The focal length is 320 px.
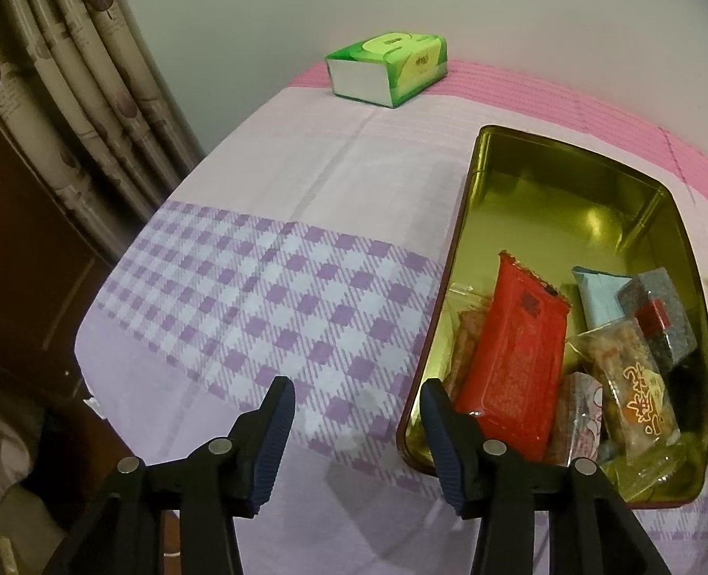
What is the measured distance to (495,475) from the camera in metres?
0.063

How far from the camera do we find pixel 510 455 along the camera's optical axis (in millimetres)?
68

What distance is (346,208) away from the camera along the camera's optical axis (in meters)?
0.241

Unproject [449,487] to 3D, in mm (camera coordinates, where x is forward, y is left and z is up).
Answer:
(71, -25, -53)

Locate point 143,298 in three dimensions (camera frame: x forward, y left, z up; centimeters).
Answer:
(23.4, 18.1, -0.8)

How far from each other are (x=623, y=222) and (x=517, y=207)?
10.5 centimetres

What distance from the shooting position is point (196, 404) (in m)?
0.179

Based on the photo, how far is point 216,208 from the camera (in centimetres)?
27.2

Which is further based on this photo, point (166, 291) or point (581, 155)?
point (166, 291)

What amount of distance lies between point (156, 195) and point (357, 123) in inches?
28.89

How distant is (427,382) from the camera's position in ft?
0.350

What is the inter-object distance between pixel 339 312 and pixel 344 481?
0.099 meters

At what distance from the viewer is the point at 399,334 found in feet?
0.598

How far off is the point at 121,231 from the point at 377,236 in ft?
2.738

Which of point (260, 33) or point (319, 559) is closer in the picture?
point (319, 559)

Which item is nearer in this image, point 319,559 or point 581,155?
point 319,559

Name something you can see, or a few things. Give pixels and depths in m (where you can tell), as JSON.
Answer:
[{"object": "gold-lined tin", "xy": [553, 193], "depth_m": 0.221}, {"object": "red packet", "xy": [511, 360], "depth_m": 0.131}, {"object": "green tissue pack", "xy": [388, 70], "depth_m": 0.284}, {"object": "grey box", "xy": [663, 313]}]

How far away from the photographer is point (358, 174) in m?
0.262
